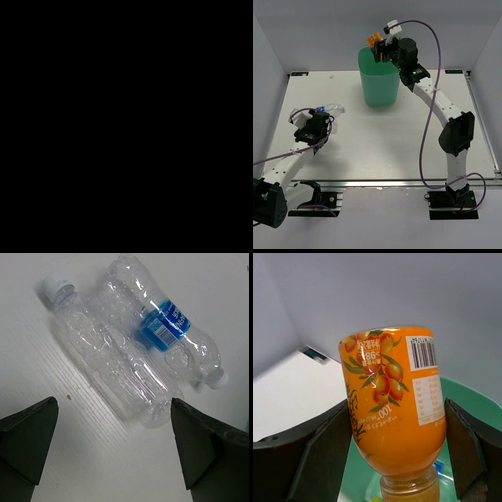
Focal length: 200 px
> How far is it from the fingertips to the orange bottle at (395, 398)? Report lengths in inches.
Approximately 1.7 in.
